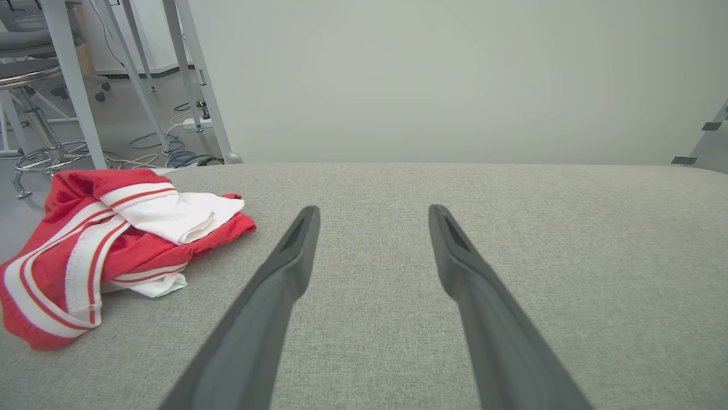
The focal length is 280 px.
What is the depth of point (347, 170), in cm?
44.6
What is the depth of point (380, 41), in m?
0.565
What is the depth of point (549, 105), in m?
0.611
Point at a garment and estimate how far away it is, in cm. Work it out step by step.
Location: (125, 229)
Edges: (78, 171), (138, 291)
Span in pixels = √((138 - 78)² + (291 - 171)²) = 134 px
Physical span ≈ 12.3 cm
Depth = focal length × physical span / span in pixels = 280 × 12.3 / 134 = 25.7 cm
